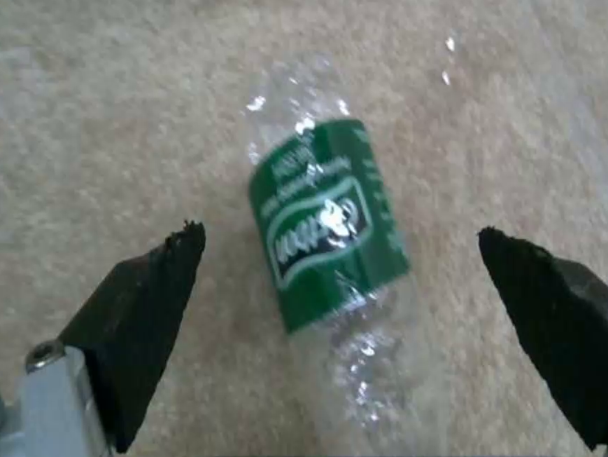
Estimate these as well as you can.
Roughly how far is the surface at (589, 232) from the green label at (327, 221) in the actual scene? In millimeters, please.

The direct distance between the surface at (589, 232) and the green label at (327, 221) works out to 233 millimeters.

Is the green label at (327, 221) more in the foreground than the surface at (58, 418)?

no

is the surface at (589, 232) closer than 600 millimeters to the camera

yes

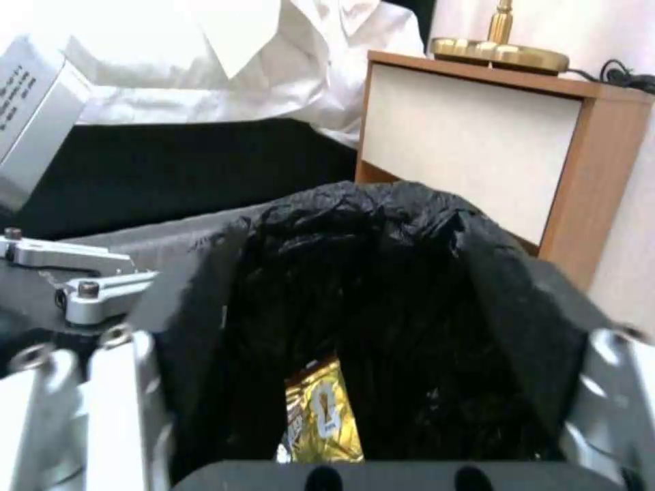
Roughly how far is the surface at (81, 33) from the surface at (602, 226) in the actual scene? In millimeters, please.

The direct distance between the surface at (81, 33) and the surface at (602, 226) works out to 835 millimeters.

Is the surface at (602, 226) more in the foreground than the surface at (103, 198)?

no

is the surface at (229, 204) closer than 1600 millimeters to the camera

yes

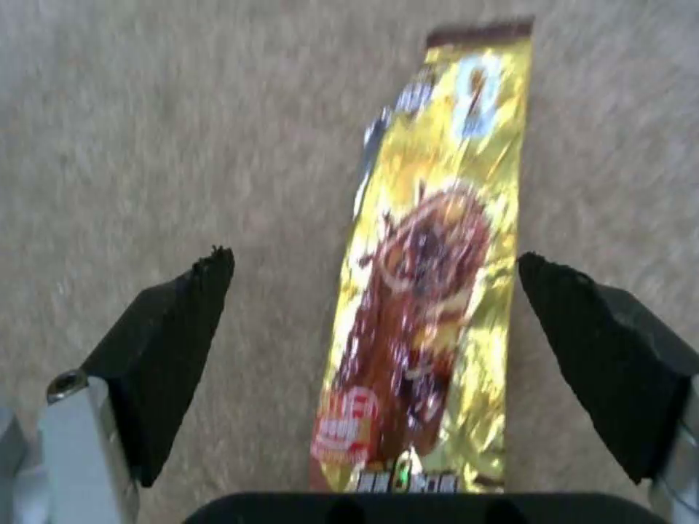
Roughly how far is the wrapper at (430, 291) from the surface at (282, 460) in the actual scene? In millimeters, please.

The direct distance between the wrapper at (430, 291) and the surface at (282, 460) works out to 81 millimeters.

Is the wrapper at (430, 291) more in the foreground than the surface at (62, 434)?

no

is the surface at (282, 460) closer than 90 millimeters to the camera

no

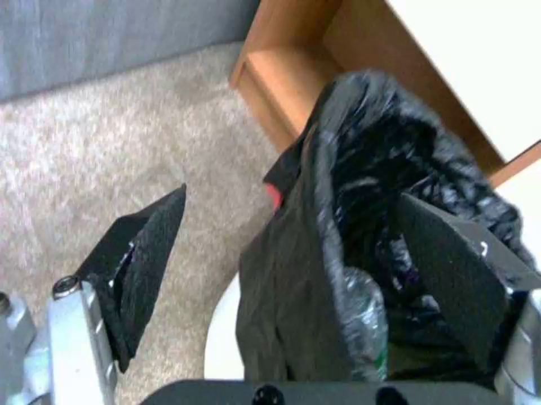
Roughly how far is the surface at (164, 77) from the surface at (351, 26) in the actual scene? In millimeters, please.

The direct distance between the surface at (164, 77) and the surface at (351, 26) works out to 449 millimeters.

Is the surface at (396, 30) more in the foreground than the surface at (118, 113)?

no

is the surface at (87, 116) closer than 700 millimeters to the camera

yes

